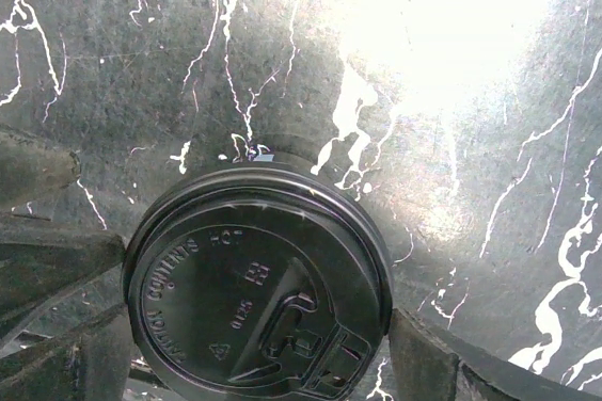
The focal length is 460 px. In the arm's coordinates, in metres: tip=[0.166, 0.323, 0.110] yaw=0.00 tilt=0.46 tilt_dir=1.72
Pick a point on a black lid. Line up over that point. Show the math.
Black lid: pixel (256, 282)
Spot straight below the gripper: (260, 315)
Offset right in the image ≈ 0.000 m
Offset up in the image ≈ 0.016 m
Image right, in the arm's axes = (cos(yaw), sin(yaw)) = (cos(0.00), sin(0.00)) = (1.000, 0.000)
Image up, in the arm's axes = (-sin(yaw), cos(yaw)) = (0.000, 1.000)
Move = offset right × image right + offset up × image up = 0.000 × (1.000, 0.000) + 0.016 × (0.000, 1.000) = (0.000, 0.016) m
Goal = tip + move = (0.166, 0.323) + (0.000, 0.016) = (0.166, 0.339) m
Length of the move = √(0.000² + 0.016²) = 0.016 m
Already lined up (within 0.02 m)? 0.016 < 0.02, so yes
